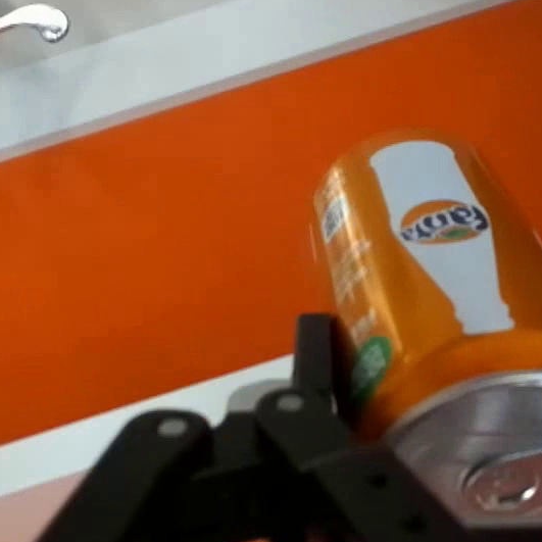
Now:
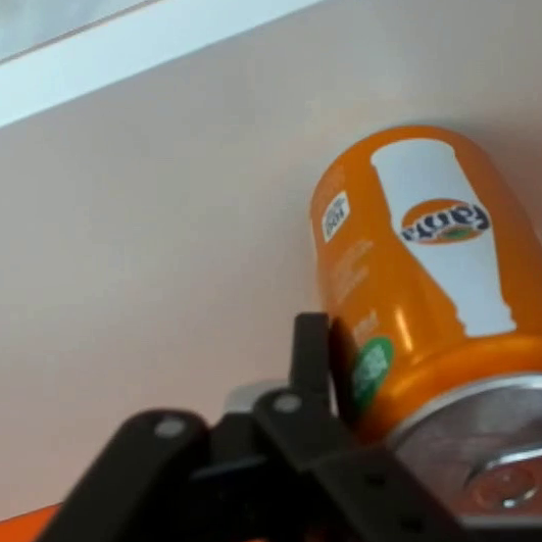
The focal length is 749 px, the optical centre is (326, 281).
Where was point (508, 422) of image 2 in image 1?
moved
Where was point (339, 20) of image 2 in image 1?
hidden
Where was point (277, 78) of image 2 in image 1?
hidden
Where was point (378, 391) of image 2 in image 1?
moved
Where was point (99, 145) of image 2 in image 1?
hidden
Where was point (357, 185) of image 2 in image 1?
moved
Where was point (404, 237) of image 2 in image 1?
moved
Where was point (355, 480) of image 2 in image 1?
on the gripper
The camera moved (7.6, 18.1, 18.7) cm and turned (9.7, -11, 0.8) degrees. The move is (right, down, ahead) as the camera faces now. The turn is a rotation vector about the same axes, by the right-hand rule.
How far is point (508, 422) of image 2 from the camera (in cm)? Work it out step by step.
Same point in image 1: it moved, so can't triangulate
Estimated depth ≈ 12.9 cm
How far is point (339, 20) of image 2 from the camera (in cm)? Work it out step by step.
Same point in image 1: hidden, so can't triangulate
Estimated depth ≈ 17.5 cm
